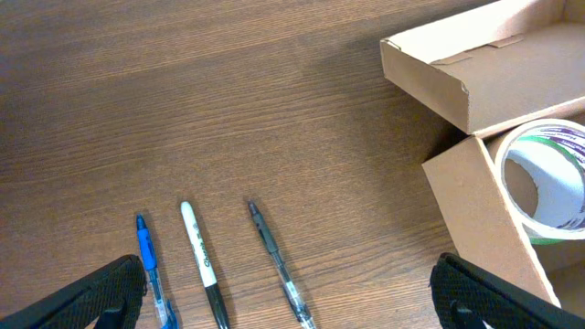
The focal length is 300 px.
* **the blue pen lateral offset relative to the gripper:** Left 5 inches
* **the blue pen above/below tool axis (wrist cam):** Down 7 inches
* **fingertip advance needed to reach the blue pen:** 5 inches
